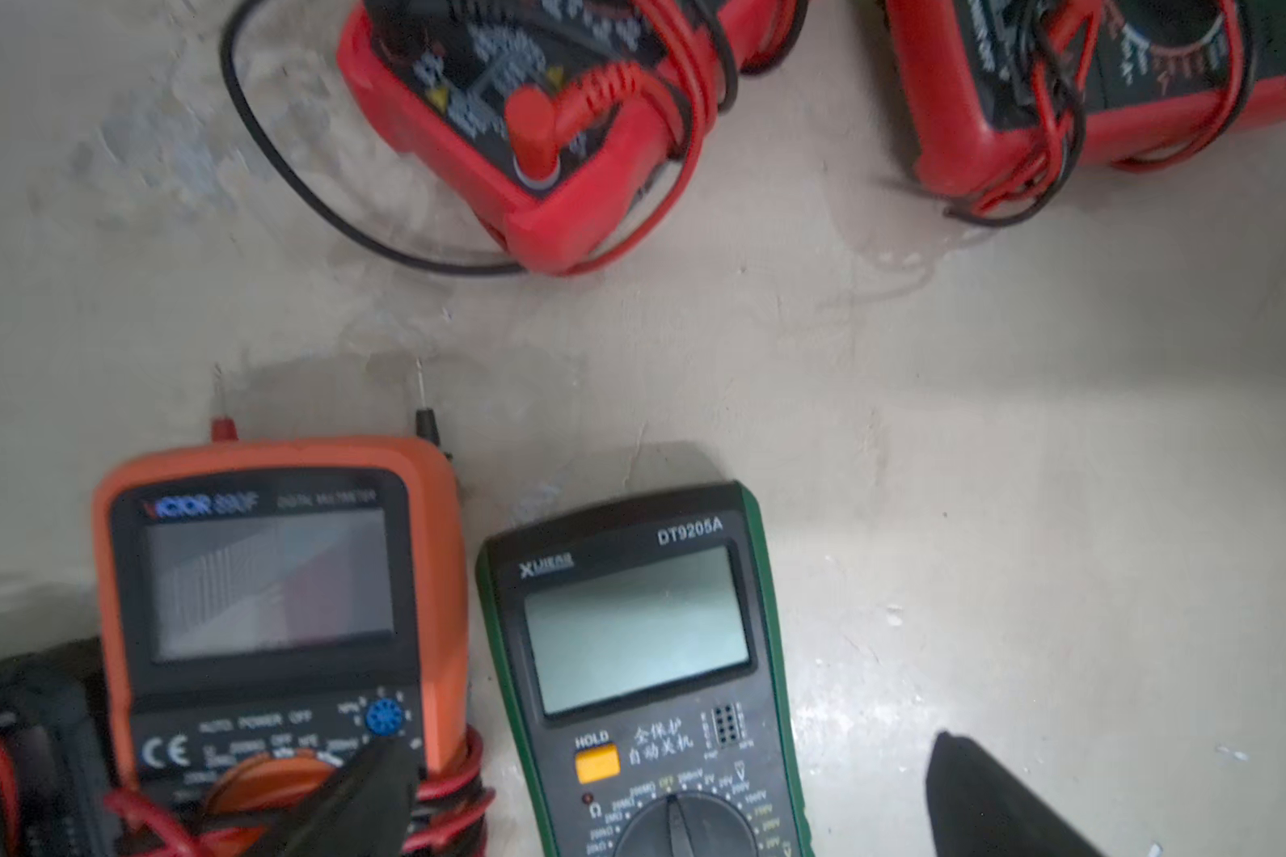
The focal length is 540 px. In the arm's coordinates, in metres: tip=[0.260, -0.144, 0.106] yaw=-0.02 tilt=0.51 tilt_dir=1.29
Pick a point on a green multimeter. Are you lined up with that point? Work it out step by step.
Green multimeter: at (636, 625)
Spot straight below the gripper: (642, 648)
Gap right in the picture ≈ -0.002 m
Gap up in the picture ≈ 0.006 m
Picture right, in the arm's axes = (cos(yaw), sin(yaw)) = (cos(-0.02), sin(-0.02)) = (1.000, -0.020)
Picture up, in the arm's axes = (-sin(yaw), cos(yaw)) = (0.020, 1.000)
Move = gap right × picture right + gap up × picture up = -0.002 × (1.000, -0.020) + 0.006 × (0.020, 1.000) = (-0.002, 0.006) m
New position = tip + move = (0.260, -0.144) + (-0.002, 0.006) = (0.258, -0.138) m
Distance to move = √((-0.002)² + 0.006²) = 0.006 m
Lined up (within 0.02 m)? 0.006 < 0.02, so yes
